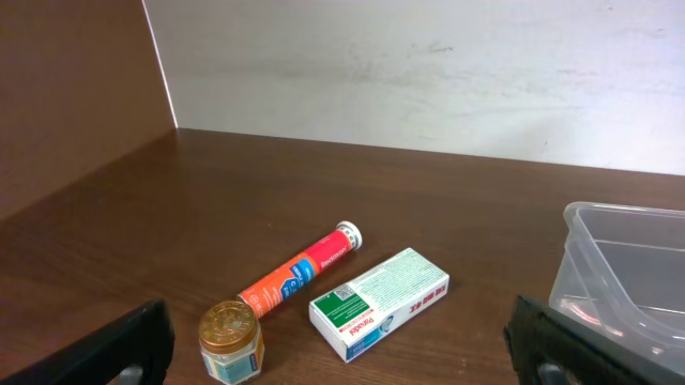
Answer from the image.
> If a curtain were drawn across the photo starting from the right edge, would the jar be hidden before the centre is?
[A] yes [B] no
B
> Which way should the wrist camera pan, left or right, to bring the jar to the middle of the image?
[A] left [B] right
A
